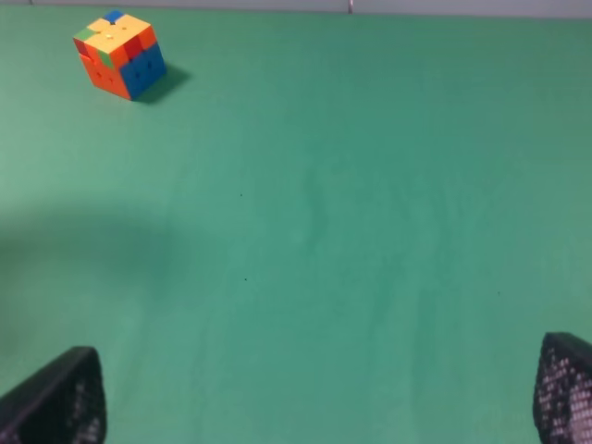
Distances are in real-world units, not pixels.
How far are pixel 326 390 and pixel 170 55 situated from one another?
1.440ft

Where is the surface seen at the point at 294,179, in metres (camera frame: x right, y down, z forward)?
(-0.003, -0.039, 0.515)

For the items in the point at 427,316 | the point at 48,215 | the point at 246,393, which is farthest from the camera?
the point at 48,215

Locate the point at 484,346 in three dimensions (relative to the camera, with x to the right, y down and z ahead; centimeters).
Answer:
(13.1, 8.7, 40.1)

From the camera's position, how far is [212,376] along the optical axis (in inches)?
15.54

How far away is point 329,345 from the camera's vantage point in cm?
40.5

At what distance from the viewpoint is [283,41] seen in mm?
662

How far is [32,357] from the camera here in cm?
41.0

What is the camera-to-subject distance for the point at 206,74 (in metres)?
0.625

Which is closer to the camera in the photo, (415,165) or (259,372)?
(259,372)

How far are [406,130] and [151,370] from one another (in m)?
0.324

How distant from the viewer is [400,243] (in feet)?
1.519

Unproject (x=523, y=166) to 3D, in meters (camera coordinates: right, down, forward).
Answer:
(0.204, -0.051, 0.514)

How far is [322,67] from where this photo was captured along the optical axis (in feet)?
2.054

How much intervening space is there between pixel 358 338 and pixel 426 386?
0.057 metres

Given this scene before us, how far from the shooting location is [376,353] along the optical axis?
1.311ft

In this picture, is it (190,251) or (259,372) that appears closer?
(259,372)

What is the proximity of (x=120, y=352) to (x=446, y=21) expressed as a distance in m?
0.523

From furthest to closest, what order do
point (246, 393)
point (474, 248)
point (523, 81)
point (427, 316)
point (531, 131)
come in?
point (523, 81) → point (531, 131) → point (474, 248) → point (427, 316) → point (246, 393)

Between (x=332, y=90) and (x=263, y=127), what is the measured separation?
3.59 inches

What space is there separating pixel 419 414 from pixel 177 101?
398mm

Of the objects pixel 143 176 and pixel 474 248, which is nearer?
pixel 474 248

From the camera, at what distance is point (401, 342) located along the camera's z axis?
1.328ft
